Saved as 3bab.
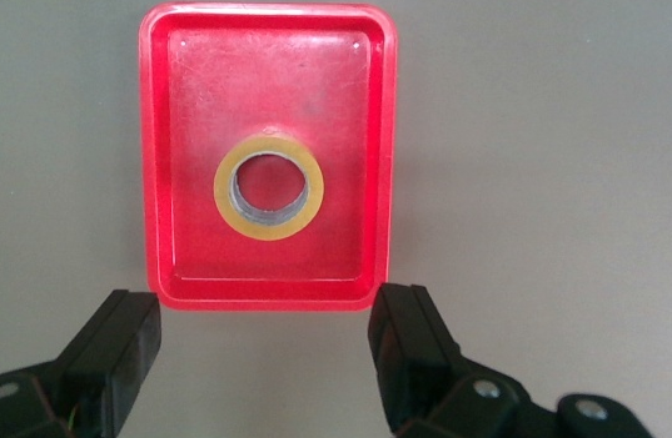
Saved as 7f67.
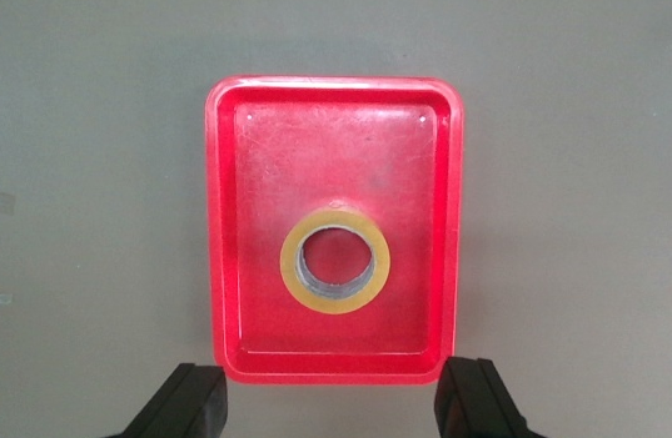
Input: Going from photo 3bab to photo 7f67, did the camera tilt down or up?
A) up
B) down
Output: A
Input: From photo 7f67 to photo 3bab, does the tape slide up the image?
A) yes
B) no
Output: A
